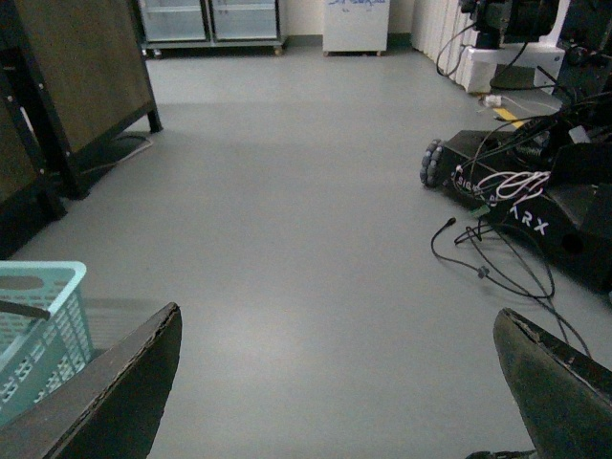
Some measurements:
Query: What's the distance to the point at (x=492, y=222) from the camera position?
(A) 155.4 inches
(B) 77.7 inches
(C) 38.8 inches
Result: (C) 38.8 inches
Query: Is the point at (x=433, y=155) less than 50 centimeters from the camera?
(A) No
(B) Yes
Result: (A) No
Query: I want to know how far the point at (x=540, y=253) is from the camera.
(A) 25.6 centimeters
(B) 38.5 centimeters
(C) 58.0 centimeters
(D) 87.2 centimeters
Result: (D) 87.2 centimeters
